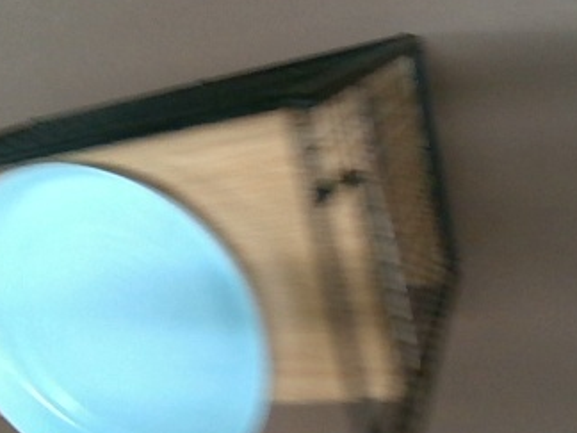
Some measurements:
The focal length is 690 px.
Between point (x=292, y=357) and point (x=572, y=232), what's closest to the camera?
point (x=292, y=357)
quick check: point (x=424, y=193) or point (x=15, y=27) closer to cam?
point (x=424, y=193)
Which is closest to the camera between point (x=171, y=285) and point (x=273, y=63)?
point (x=171, y=285)
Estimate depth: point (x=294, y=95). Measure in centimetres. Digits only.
25.2
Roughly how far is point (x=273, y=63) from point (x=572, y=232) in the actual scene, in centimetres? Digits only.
22.0
